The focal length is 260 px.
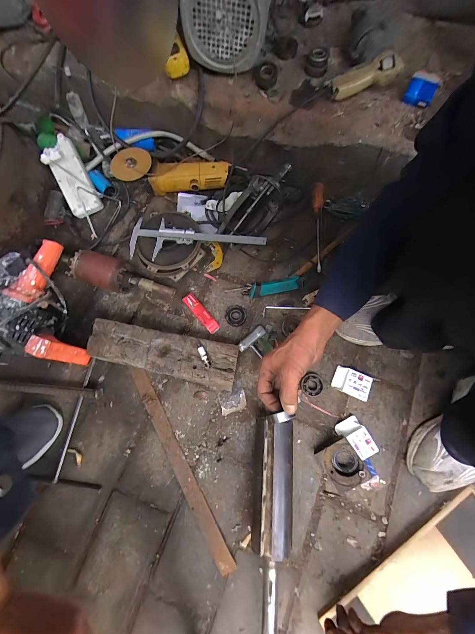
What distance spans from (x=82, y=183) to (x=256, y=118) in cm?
47.4

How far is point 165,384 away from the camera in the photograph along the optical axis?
572mm

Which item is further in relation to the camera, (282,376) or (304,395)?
(304,395)

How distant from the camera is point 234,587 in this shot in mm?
471

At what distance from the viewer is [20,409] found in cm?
56.8

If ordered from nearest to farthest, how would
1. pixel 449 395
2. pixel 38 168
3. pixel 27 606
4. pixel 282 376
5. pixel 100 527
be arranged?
pixel 27 606 < pixel 282 376 < pixel 100 527 < pixel 449 395 < pixel 38 168

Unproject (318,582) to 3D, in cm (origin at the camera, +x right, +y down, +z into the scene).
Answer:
(14.5, 47.6, 47.6)

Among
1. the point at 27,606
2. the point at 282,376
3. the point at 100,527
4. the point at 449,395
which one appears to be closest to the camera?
the point at 27,606

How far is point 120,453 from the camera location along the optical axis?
534 millimetres

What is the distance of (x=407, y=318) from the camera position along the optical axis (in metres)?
0.455

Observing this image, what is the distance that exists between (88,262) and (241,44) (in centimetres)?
59.6

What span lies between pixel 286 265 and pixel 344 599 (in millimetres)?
649

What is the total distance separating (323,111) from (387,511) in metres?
0.857

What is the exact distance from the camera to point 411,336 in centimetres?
46.6

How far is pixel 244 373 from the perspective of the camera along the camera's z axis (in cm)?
57.5

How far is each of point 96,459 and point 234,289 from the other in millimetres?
460

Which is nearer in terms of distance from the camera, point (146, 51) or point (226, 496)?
point (226, 496)

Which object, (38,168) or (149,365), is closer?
(149,365)

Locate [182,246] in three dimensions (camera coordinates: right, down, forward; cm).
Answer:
(-12.7, -16.2, 60.3)

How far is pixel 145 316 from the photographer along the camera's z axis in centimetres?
62.7

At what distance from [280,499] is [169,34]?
0.940 meters

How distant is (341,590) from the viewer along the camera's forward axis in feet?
1.544

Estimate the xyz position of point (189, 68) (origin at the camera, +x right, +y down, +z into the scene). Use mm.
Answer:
(-112, -582, 615)
